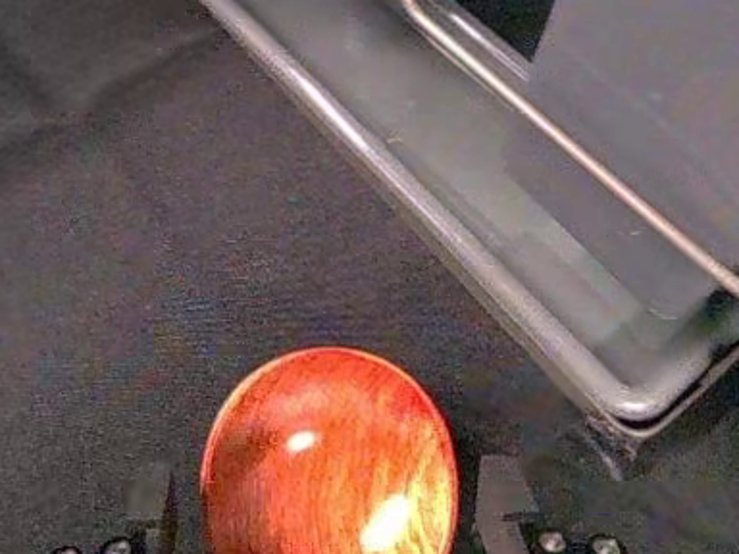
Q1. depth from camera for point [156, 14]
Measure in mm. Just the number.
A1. 267

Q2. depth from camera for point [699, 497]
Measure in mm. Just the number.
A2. 217

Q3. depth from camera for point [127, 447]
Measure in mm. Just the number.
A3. 206

